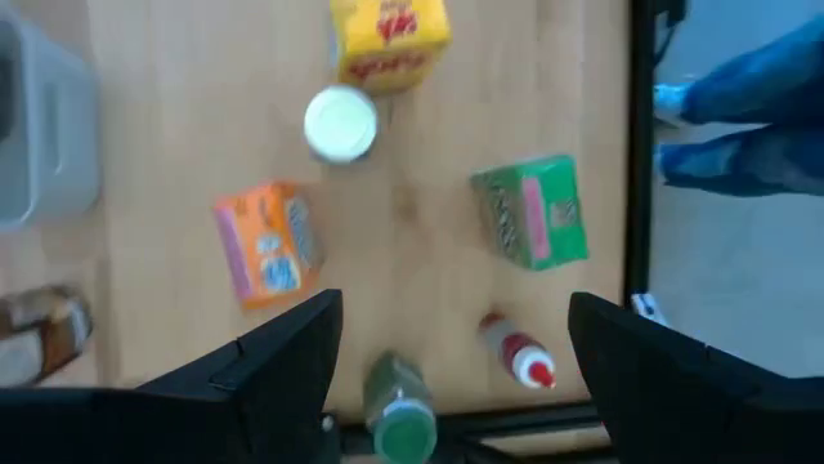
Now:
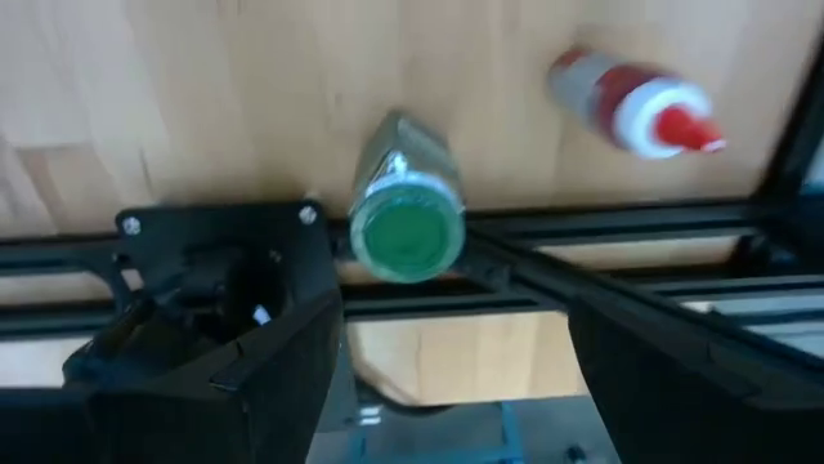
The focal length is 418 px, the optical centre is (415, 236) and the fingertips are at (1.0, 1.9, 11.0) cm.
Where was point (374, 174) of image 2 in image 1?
[386, 400]
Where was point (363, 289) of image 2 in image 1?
out of view
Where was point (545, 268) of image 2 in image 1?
[487, 457]
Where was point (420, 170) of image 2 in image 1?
[411, 398]
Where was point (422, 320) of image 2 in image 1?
out of view
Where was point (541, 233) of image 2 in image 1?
[482, 431]
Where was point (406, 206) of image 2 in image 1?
[405, 423]
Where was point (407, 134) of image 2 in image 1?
[400, 373]
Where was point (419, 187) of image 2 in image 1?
[411, 410]
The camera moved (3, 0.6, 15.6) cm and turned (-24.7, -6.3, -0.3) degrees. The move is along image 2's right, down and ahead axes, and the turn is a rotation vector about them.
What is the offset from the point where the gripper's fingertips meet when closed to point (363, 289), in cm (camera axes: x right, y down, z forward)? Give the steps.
Same point in image 1: out of view, so can't triangulate
Depth by eye ≈ 29.4 cm
Right of the camera = (x - centre x) * depth / focal length = (363 - 415) * 29.4 / 418 = -3.7 cm
Down from the camera = (y - centre y) * depth / focal length = (289 - 236) * 29.4 / 418 = 3.7 cm
From the fingertips = (right, down, depth) - fingertips = (-3.7, 3.7, 29.4) - (1.0, 1.9, 11.0) = (-4.7, 1.8, 18.4) cm
Between the fingers? no
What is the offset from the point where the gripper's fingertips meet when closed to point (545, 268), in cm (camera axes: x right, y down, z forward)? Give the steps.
Same point in image 1: (487, 457)
Lens distortion: small
With the camera's turn undone = (487, 457) rotated by (24.7, 6.3, 0.3) degrees = (524, 262)
Disparity in x = 524 - 545 = -21 px
Pixels from centre = 524 - 415 = 109 px
Depth = (focal length * move right - pixels from centre * move ahead) / disparity = (418 * 3 - 109 * 15.6) / (-21) = (1254 - 1700.4) / (-21) = -446.4 / (-21) = 21.3 cm
Right of the camera = (x - centre x) * depth / focal length = (545 - 415) * 21.3 / 418 = 6.6 cm
Down from the camera = (y - centre y) * depth / focal length = (268 - 236) * 21.3 / 418 = 1.6 cm
From the fingertips = (right, down, depth) - fingertips = (6.6, 1.6, 21.3) - (1.0, 1.9, 11.0) = (5.6, -0.3, 10.3) cm
Between the fingers? no
